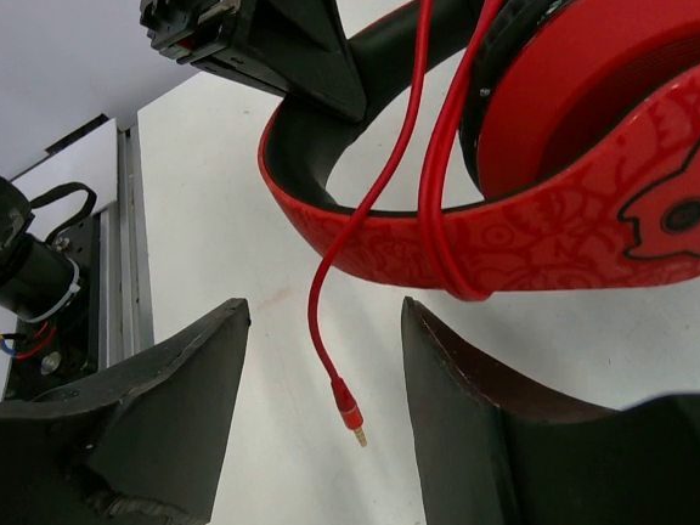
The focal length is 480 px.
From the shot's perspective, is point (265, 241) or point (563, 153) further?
point (265, 241)

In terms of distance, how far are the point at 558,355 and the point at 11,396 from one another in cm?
41.2

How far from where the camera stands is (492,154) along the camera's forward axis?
124mm

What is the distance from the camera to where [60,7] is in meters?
0.54

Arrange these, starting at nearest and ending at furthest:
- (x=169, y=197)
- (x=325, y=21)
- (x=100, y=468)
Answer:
(x=100, y=468) → (x=325, y=21) → (x=169, y=197)

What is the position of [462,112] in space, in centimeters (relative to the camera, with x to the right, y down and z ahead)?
(3.0, -4.0, 12.8)

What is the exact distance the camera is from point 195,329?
0.11 meters

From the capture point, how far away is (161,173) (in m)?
0.51

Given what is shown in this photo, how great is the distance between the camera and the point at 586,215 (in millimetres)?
106

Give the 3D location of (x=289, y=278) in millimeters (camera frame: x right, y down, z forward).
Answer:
(-44, 12, 347)

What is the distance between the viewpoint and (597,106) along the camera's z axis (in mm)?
107

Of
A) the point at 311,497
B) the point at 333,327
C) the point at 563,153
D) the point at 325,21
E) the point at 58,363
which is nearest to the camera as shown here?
the point at 563,153

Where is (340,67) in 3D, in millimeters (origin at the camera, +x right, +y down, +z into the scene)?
(-4, -90, 218)

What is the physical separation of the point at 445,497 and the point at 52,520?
64 mm

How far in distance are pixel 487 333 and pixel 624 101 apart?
179 mm

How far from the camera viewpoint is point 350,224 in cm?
13.3

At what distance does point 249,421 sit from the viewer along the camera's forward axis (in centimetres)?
29.3

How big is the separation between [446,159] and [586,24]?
0.135 feet

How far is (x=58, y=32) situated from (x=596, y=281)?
0.66m

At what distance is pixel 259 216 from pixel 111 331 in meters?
0.16

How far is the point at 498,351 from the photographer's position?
0.849 ft

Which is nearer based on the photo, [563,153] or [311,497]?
[563,153]

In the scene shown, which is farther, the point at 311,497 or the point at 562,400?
the point at 311,497
